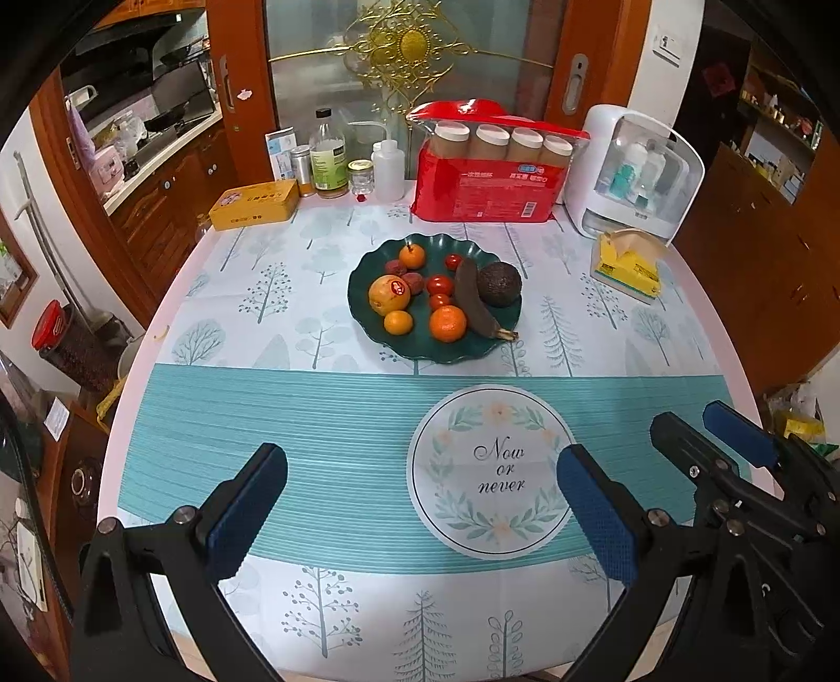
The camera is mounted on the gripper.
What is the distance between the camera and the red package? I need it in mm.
497mm.
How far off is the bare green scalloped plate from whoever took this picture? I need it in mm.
405mm.
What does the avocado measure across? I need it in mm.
59mm.
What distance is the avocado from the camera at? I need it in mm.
405mm.
